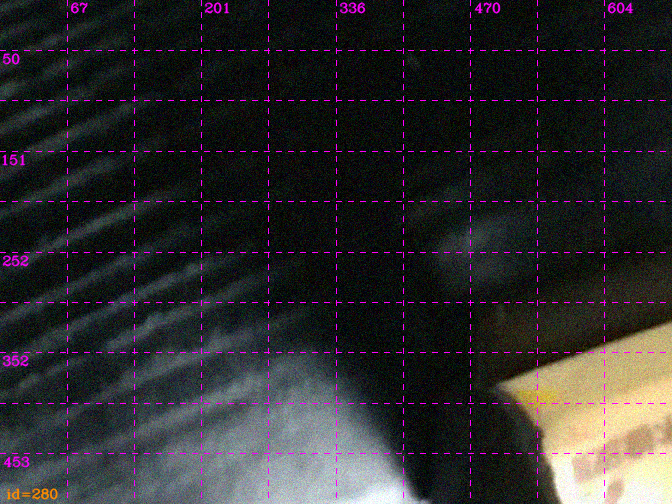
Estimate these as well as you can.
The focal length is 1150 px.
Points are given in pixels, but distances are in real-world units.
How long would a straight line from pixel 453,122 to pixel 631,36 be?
0.016 meters.
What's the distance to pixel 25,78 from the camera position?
0.089 meters.
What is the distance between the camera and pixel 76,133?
0.091 meters.
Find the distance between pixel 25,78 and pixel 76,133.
0.006 meters.
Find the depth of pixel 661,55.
0.096 meters.
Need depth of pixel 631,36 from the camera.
0.095 meters.
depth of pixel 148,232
0.094 meters.
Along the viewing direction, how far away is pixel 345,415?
0.101 meters.
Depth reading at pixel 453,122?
0.095 meters.
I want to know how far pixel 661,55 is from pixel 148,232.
0.044 meters.
